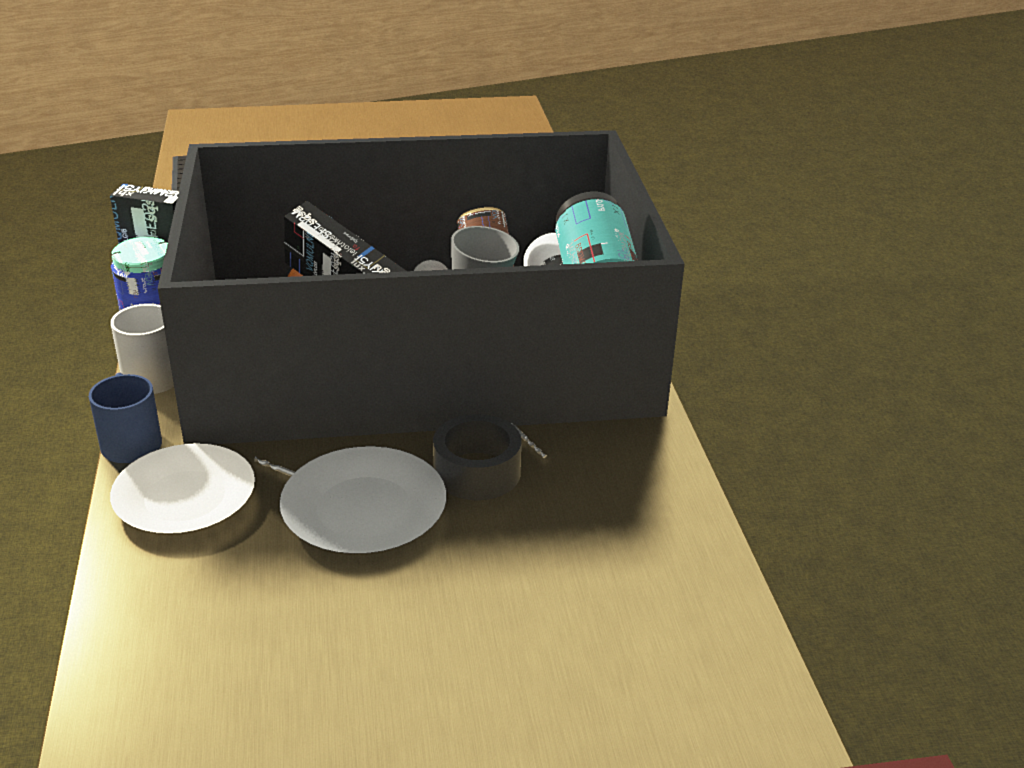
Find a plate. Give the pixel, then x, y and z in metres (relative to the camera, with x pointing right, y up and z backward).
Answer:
[363,499], at (-0.170, -0.132, -1.375)

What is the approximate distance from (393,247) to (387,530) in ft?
1.887

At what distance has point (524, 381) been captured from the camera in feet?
4.818

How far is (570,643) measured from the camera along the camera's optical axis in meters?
1.204

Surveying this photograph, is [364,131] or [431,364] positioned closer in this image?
[431,364]

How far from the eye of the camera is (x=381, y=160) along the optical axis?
169.6 cm

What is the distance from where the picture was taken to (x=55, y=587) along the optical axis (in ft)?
8.154

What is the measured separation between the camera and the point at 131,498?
1.358 meters

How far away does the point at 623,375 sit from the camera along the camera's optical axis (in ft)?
4.866

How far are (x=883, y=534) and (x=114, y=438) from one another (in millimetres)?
1833

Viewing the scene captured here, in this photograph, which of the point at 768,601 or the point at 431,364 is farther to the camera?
the point at 431,364

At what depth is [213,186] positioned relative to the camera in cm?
168.5

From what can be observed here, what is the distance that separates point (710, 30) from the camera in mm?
5225

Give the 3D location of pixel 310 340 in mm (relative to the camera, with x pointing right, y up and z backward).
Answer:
(-234, 51, -1396)

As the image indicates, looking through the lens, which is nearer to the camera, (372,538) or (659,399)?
(372,538)

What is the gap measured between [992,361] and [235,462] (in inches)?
97.77

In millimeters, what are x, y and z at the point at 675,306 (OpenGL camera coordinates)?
(195, 93, -1436)

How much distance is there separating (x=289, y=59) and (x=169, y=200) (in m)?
3.085
